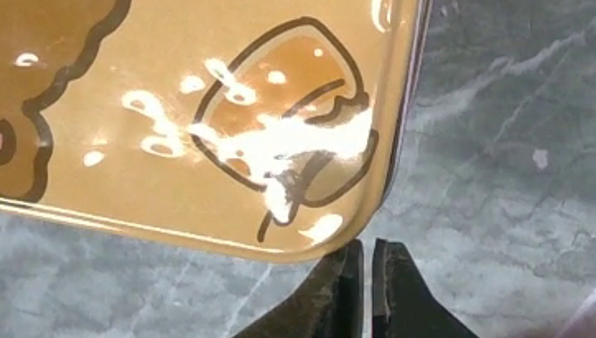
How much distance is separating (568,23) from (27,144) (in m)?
0.116

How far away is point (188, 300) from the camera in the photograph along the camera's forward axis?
8.35 inches

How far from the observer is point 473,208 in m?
0.179

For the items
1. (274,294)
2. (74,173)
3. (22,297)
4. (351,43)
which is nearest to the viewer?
(351,43)

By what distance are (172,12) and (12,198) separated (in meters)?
0.048

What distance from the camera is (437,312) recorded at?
10.2 centimetres

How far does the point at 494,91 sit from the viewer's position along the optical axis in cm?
16.7

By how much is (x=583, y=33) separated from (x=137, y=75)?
0.326 ft

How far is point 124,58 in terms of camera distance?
0.122m

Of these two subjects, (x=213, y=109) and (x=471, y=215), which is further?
(x=471, y=215)

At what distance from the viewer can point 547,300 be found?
7.19 inches

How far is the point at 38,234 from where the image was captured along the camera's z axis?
0.217 m

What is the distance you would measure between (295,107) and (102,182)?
1.51 inches

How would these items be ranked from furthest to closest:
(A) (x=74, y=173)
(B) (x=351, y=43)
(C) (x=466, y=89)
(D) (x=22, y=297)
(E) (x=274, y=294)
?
1. (D) (x=22, y=297)
2. (E) (x=274, y=294)
3. (C) (x=466, y=89)
4. (A) (x=74, y=173)
5. (B) (x=351, y=43)

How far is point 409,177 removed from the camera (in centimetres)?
18.1

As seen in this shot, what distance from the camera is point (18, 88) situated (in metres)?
0.129

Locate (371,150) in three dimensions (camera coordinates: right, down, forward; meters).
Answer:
(0.012, -0.003, 0.118)

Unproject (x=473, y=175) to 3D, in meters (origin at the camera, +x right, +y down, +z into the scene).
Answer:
(0.044, 0.002, 0.176)

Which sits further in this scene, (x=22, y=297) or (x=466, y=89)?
(x=22, y=297)

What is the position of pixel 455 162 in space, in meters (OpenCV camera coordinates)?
(0.040, -0.002, 0.176)

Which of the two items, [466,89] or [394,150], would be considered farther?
[466,89]

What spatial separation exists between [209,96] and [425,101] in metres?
0.069

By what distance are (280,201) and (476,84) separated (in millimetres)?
67
